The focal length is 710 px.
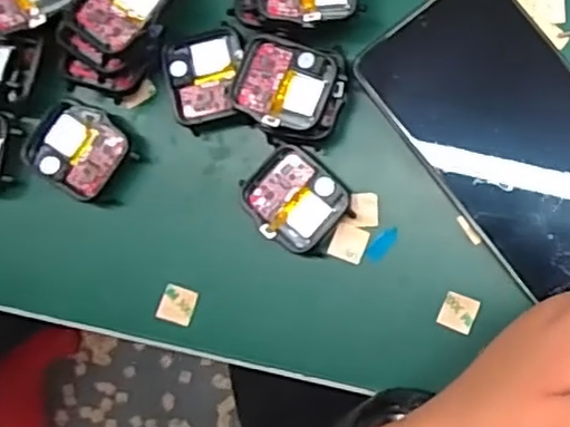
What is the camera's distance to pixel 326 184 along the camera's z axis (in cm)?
32.1

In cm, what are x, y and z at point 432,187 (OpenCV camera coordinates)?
(6.5, -1.1, 30.4)

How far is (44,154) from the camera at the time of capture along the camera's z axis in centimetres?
36.1

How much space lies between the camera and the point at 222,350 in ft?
1.122

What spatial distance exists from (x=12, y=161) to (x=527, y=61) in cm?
23.7

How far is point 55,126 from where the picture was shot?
36.0cm

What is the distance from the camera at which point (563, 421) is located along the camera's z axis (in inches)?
8.20

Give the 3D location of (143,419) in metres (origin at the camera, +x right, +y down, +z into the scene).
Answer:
(-0.186, 0.296, 1.133)

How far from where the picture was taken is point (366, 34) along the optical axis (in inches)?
12.75

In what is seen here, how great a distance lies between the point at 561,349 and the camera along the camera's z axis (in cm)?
22.5

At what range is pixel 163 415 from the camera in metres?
1.107

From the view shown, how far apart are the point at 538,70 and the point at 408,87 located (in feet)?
0.189

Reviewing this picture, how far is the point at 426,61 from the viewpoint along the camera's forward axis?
0.305 m

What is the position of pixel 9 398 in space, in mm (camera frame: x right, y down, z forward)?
(-341, 241, 1082)
